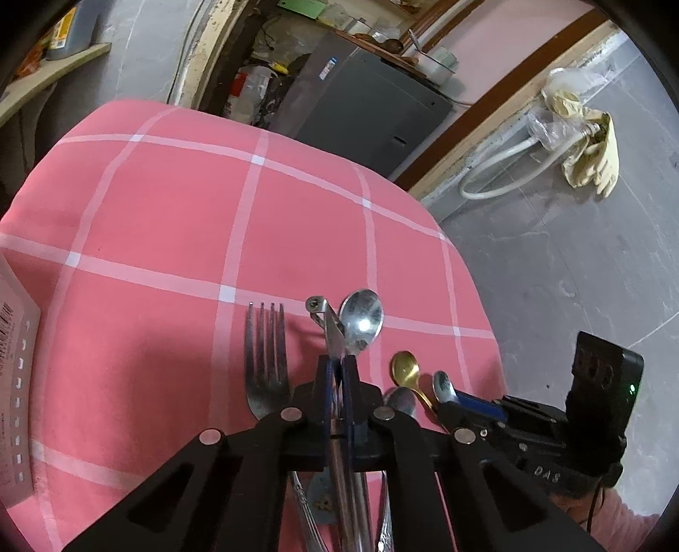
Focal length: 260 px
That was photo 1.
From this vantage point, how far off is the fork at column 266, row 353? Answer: ~13.6 centimetres
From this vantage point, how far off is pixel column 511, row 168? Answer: ~56.1 centimetres
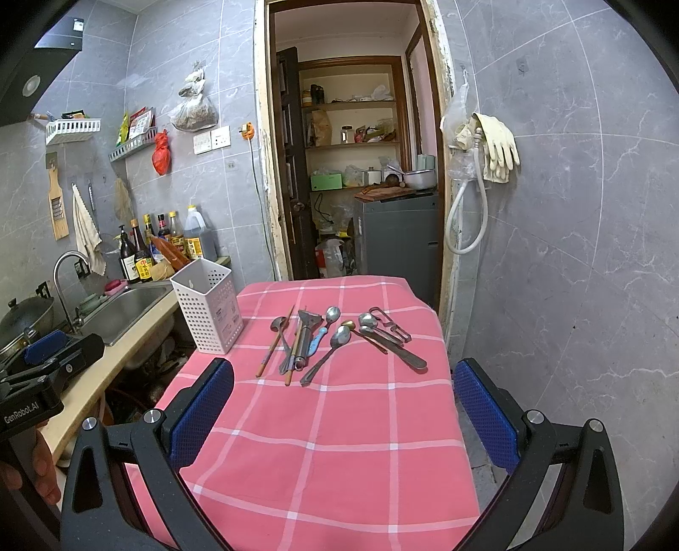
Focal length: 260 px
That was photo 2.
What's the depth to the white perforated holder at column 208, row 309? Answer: ~41.8 centimetres
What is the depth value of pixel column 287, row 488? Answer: ~21.8 centimetres
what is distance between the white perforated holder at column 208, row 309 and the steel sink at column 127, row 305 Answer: ~75.6 centimetres
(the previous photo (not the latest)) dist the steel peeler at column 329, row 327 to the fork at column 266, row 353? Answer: ~3.9 centimetres
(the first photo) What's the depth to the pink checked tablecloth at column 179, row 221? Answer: ~13.1 centimetres
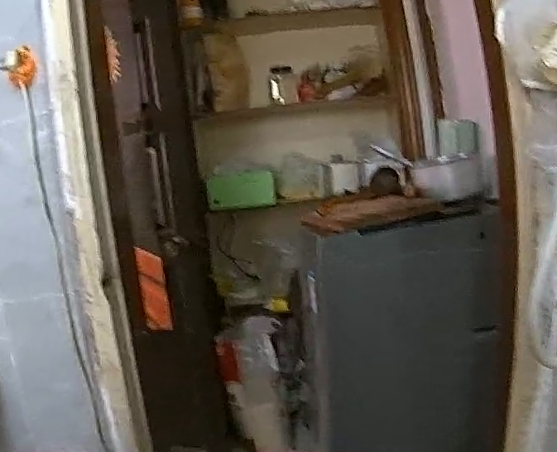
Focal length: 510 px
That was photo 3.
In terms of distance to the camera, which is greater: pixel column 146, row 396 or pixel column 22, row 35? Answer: pixel column 146, row 396
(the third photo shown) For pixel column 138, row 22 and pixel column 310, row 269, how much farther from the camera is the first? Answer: ~28.6 centimetres
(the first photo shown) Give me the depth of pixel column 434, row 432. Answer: ~7.1 centimetres
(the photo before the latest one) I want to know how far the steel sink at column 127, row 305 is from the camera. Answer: ~80.9 centimetres
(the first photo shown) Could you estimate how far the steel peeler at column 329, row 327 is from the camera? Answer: ~12.6 centimetres
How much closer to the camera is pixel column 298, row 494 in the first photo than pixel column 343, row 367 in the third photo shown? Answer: 100.8 centimetres
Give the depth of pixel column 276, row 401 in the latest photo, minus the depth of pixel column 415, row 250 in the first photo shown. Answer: 143.2 centimetres
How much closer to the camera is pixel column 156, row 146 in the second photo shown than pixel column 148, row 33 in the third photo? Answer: 74.2 centimetres
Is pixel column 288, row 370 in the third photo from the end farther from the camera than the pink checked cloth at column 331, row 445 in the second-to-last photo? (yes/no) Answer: no
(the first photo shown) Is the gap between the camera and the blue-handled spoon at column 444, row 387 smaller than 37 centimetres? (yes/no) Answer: yes
